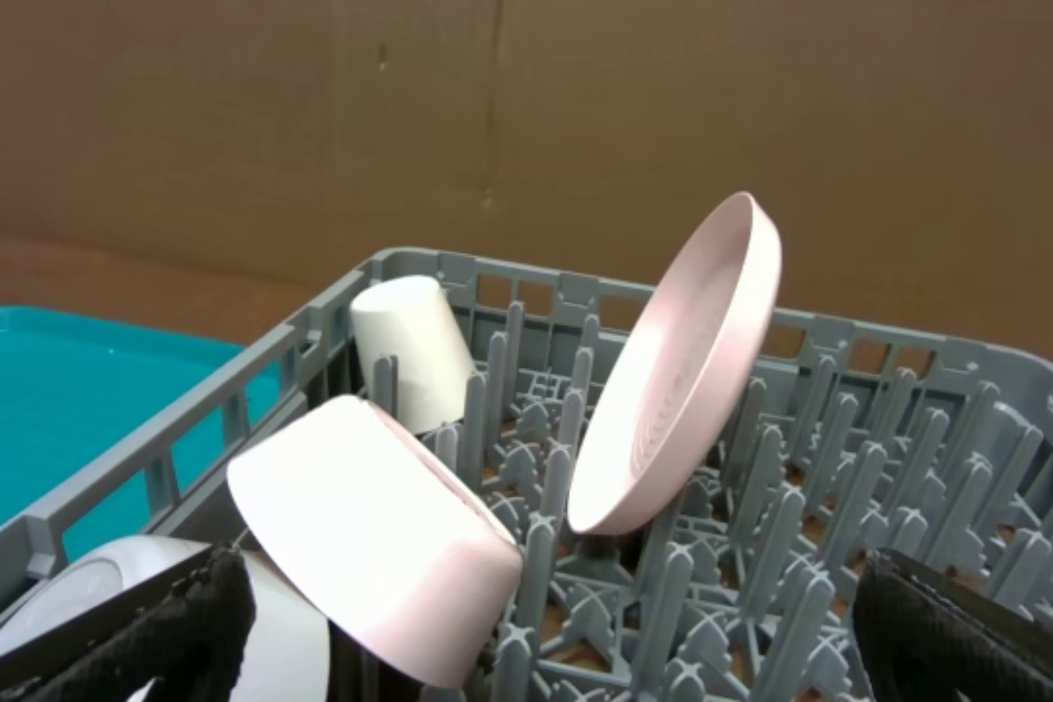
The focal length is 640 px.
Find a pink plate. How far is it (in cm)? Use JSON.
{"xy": [697, 338], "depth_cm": 35.3}
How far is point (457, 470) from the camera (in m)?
0.363
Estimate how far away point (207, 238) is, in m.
0.659
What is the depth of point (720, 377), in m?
0.230
